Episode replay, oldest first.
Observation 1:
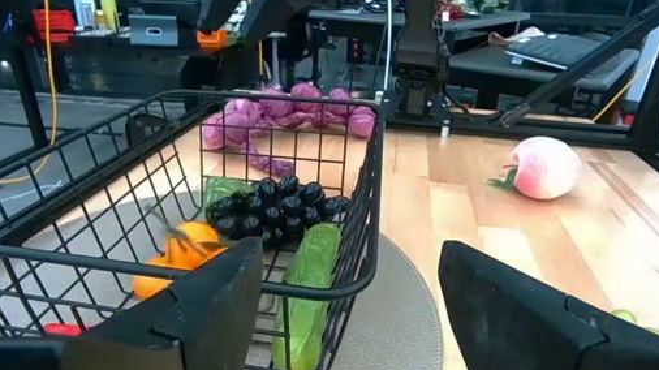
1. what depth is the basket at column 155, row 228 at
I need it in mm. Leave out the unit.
443
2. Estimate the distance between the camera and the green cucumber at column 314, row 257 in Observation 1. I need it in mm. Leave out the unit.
345
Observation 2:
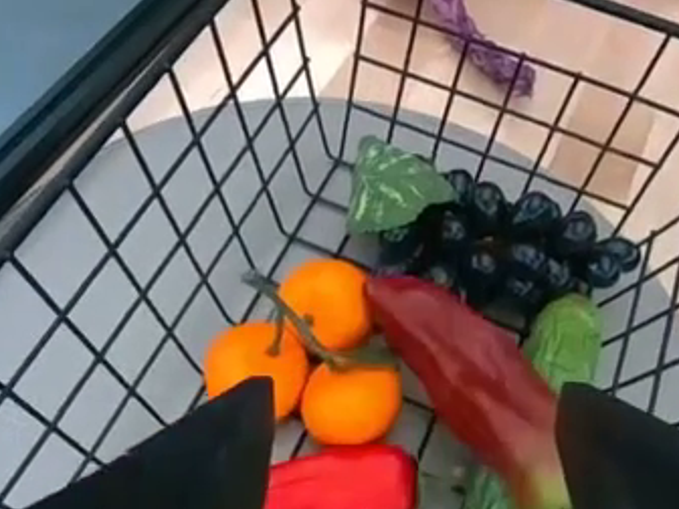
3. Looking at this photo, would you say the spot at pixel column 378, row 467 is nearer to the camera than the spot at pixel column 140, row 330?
Yep
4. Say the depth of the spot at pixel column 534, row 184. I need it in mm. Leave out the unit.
395
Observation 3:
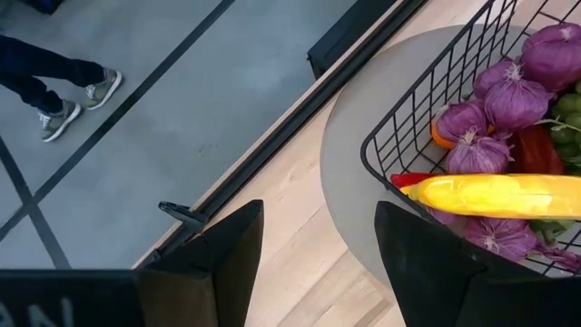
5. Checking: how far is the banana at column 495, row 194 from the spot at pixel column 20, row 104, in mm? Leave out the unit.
2375
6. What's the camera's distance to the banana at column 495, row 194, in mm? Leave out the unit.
226
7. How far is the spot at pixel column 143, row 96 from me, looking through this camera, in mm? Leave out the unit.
1526
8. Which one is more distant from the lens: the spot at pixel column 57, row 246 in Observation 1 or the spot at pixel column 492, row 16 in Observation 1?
spot at pixel column 492, row 16 in Observation 1
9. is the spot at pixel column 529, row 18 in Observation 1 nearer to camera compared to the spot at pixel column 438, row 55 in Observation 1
Nope
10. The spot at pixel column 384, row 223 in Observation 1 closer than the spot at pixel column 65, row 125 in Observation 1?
Yep
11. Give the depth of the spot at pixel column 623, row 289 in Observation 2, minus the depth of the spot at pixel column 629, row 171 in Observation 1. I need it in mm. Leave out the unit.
-336
